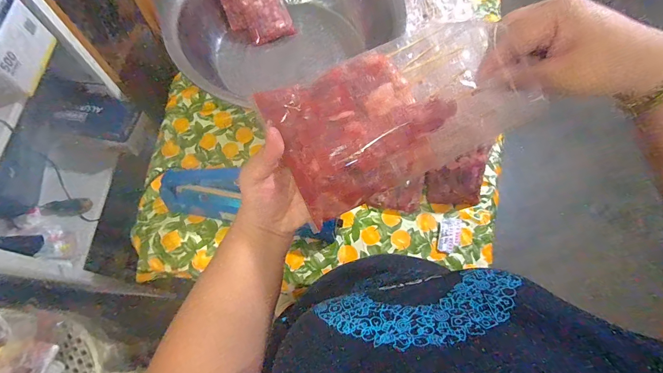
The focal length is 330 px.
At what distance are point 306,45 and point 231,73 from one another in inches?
9.34

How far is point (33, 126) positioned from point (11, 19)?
28.5 centimetres

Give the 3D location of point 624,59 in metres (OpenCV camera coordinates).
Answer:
(0.222, -0.096, 0.252)

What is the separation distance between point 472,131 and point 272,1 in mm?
667

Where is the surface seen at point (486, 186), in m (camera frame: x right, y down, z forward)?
(0.384, 0.001, 0.821)

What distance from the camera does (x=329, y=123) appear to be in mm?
311

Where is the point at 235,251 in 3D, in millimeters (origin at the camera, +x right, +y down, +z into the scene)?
(-98, 67, 338)

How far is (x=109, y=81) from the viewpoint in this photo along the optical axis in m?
0.85

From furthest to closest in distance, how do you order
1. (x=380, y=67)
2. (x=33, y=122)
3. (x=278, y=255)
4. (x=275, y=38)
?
(x=275, y=38) → (x=33, y=122) → (x=278, y=255) → (x=380, y=67)

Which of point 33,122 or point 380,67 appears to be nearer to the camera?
point 380,67

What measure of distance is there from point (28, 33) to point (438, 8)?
95.5 cm

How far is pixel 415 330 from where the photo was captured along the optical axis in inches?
9.63

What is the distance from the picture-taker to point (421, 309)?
0.850ft

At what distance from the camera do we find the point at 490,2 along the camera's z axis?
1058mm

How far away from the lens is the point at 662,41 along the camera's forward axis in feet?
0.80

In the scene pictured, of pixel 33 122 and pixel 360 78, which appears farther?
pixel 33 122

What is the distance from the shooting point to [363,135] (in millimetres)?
297

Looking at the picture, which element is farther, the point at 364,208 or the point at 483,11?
the point at 483,11

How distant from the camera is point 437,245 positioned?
0.76 m

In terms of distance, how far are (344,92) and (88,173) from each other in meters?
0.87

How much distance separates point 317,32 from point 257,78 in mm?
223

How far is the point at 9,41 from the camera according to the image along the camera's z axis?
1.962ft

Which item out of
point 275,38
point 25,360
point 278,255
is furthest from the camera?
point 275,38
